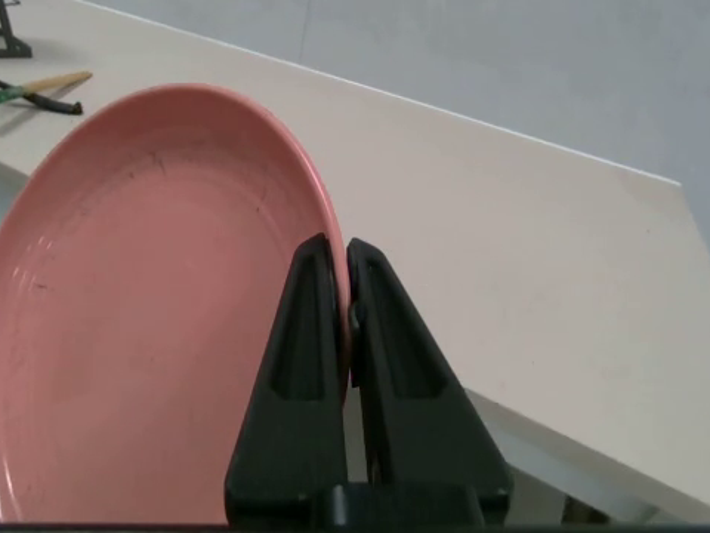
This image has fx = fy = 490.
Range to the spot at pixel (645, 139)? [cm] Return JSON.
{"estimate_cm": 70.7}
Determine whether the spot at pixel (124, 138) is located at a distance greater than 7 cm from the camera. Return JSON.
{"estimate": true}
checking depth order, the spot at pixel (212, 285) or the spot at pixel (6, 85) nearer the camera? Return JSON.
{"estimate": "spot at pixel (212, 285)"}
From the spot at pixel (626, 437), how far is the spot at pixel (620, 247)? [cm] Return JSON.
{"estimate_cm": 23.9}
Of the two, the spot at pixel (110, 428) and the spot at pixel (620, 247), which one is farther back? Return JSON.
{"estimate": "spot at pixel (620, 247)"}
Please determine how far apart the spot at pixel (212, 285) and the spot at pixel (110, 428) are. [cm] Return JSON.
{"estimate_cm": 6.0}
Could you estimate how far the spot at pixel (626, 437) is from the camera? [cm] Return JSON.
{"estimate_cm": 28.0}
